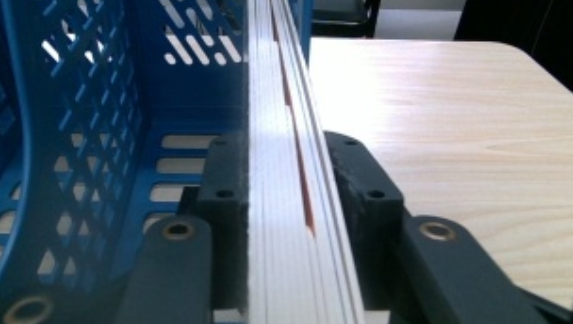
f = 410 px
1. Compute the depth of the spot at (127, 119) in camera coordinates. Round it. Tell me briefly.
Estimated at 9 inches.
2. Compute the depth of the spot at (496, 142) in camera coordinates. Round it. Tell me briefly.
Estimated at 12 inches.
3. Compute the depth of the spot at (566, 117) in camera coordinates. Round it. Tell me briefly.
Estimated at 14 inches.
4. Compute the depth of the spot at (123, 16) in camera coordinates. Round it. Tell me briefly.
Estimated at 8 inches.
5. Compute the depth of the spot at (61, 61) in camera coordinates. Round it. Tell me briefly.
Estimated at 5 inches.
